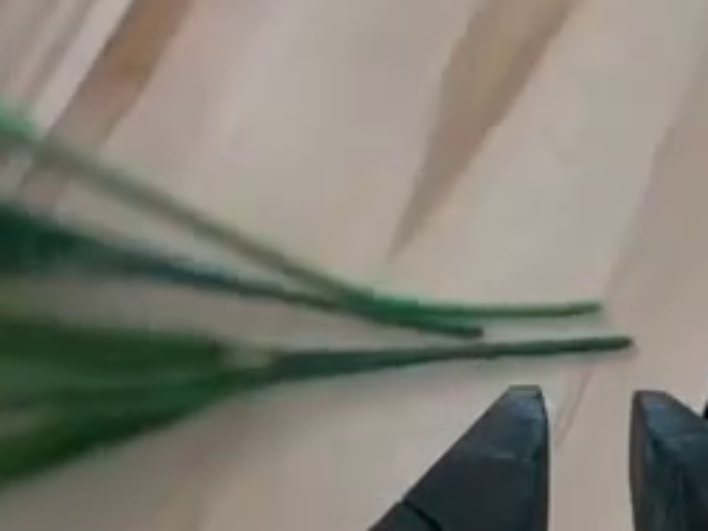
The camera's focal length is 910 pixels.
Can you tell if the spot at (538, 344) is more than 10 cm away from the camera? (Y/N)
Y
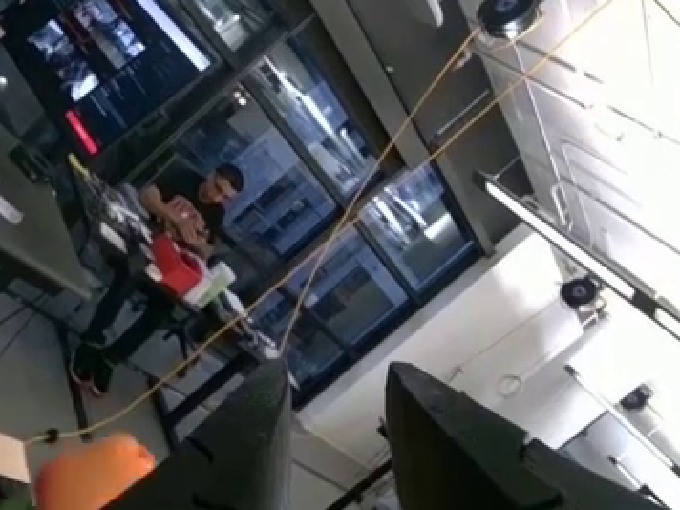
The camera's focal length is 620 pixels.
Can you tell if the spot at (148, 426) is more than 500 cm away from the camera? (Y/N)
N
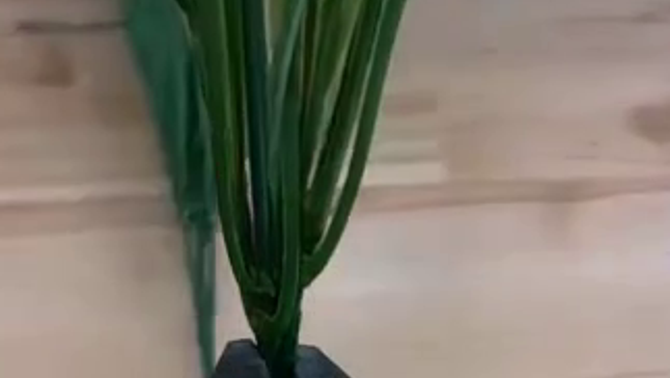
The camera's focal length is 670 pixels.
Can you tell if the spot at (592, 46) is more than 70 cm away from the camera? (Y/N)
N
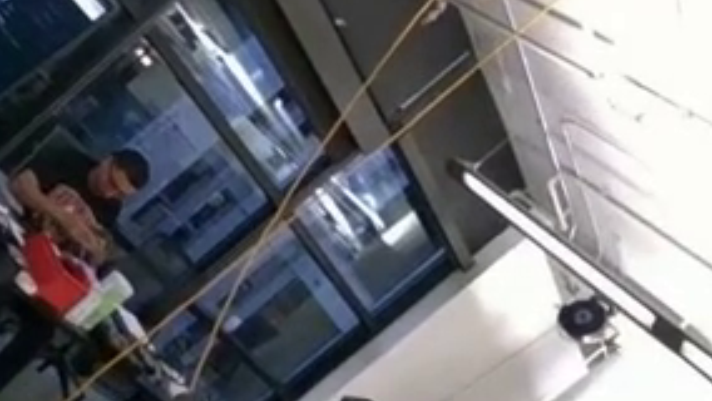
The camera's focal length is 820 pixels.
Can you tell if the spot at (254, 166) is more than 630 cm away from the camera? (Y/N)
N
